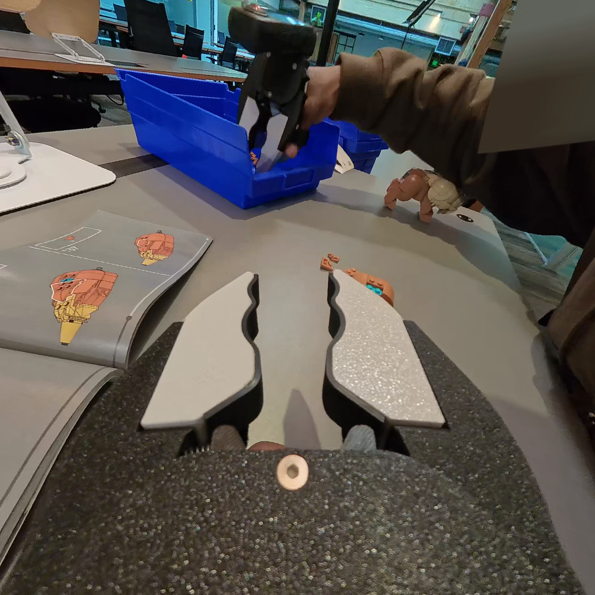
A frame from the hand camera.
- Range to point [509, 585] in cm?
- 3.9 cm
- In this picture, how far from the camera is point [368, 564] in cm?
- 4.0 cm
- Which is nearest the camera out of point [420, 134] and point [527, 160]?
- point [527, 160]
